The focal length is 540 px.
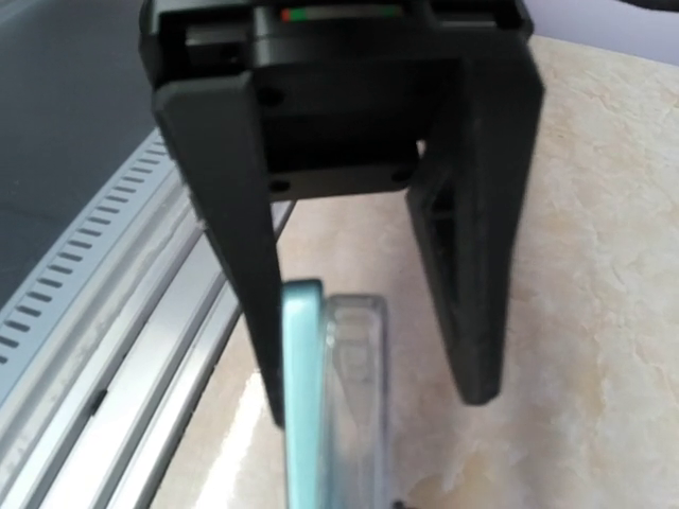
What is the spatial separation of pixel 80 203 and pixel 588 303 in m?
0.32

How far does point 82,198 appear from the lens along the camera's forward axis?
34.2 cm

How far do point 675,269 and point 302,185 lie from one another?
26.8 cm

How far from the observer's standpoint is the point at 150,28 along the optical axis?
11.6 cm

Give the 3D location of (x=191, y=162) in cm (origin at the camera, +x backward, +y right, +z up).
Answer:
(-11.0, -3.0, 1.9)

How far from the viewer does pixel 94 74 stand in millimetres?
466

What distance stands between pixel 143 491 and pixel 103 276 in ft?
0.43

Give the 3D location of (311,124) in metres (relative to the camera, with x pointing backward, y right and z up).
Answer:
(-0.147, -0.006, 0.036)

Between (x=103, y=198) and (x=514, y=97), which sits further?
(x=103, y=198)

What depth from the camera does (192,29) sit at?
0.12 metres

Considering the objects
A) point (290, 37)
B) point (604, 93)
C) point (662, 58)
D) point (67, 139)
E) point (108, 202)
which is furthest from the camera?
point (662, 58)

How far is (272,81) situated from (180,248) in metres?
0.21

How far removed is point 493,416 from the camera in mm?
241

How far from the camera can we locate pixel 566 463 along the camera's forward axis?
0.22 meters

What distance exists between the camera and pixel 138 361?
25.7 centimetres

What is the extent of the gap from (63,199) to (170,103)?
0.28 metres

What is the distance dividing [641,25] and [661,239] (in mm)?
361

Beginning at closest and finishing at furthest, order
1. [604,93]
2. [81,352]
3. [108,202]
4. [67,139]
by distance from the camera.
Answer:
[81,352], [108,202], [67,139], [604,93]

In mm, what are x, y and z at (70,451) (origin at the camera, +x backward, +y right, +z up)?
(-222, -119, -89)

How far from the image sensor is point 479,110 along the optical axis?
0.383 ft

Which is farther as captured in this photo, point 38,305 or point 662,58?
point 662,58

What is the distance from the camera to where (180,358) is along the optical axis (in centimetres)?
25.9

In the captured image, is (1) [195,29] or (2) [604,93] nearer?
(1) [195,29]
